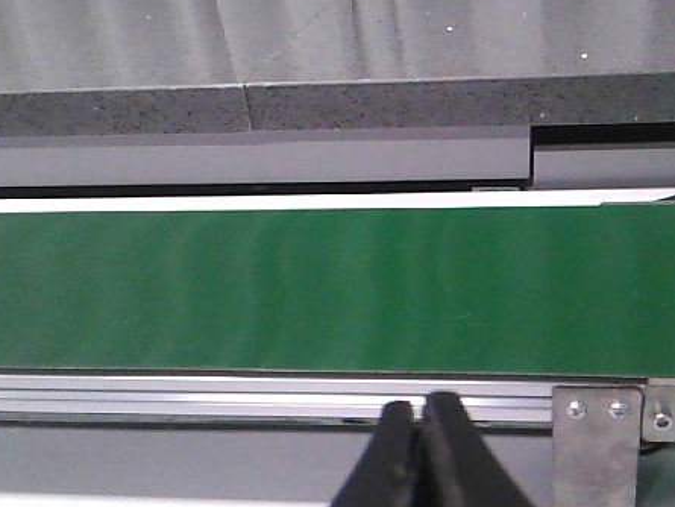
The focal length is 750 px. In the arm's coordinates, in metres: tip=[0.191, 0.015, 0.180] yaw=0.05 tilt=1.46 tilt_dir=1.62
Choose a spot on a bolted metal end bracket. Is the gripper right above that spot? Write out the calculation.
Bolted metal end bracket: at (595, 418)
Spot straight below the gripper: below the image
Offset right in the image: about 0.061 m
Offset up in the image: about 0.140 m
Image right, in the arm's axes = (cos(yaw), sin(yaw)) = (cos(0.05), sin(0.05)) = (0.999, 0.050)
Image up, in the arm's axes = (-sin(yaw), cos(yaw)) = (-0.050, 0.999)
Move = offset right * image right + offset up * image up = 0.061 * (0.999, 0.050) + 0.140 * (-0.050, 0.999) = (0.054, 0.143) m
New position = tip + move = (0.191, 0.015) + (0.054, 0.143) = (0.245, 0.158) m
Distance to move = sqrt(0.054^2 + 0.143^2) = 0.153 m
Lined up (within 0.02 m)? 0.153 >= 0.02, so no
